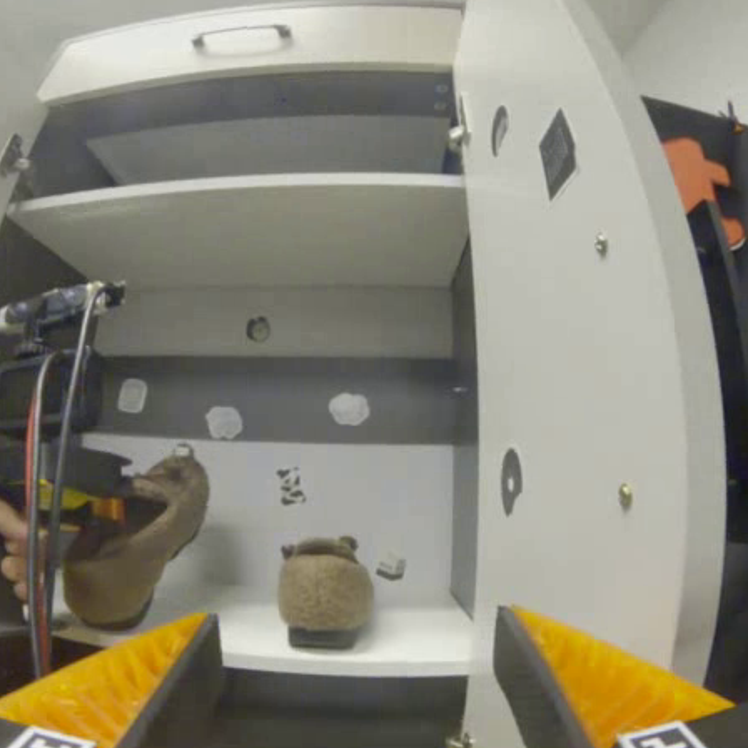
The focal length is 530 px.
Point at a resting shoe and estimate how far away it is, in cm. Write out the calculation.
Location: (324, 590)
Endpoints: (277, 594), (373, 594)
Apparent size = 373 - 277 = 96 px
Real size ~ 7.6 cm
Distance = focal length * real size / apparent size = 530 * 7.6 / 96 = 42.0 cm
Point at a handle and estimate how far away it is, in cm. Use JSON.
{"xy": [241, 39], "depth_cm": 47.1}
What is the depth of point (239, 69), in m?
0.46
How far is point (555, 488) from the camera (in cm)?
22.1
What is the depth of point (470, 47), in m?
0.36
